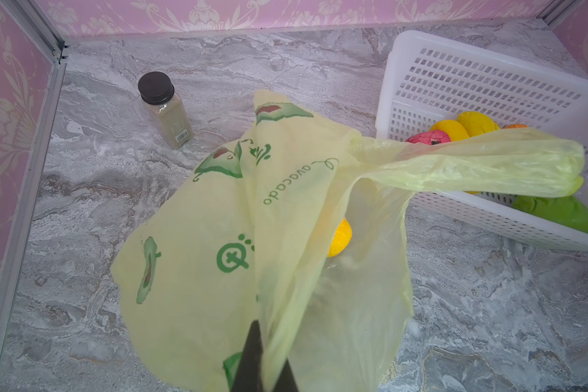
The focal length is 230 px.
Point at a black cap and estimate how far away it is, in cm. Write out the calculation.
Position in the image: (155, 84)
Edges: (150, 72), (161, 103)
Size in pixels = √((161 - 150)² + (103 - 72)²) = 33 px
True size ≈ 4.3 cm
Distance from the camera = focal length × true size / size in pixels = 230 × 4.3 / 33 = 30.0 cm
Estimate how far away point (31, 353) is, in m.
0.279
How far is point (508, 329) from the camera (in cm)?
31.7
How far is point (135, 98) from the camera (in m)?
0.423
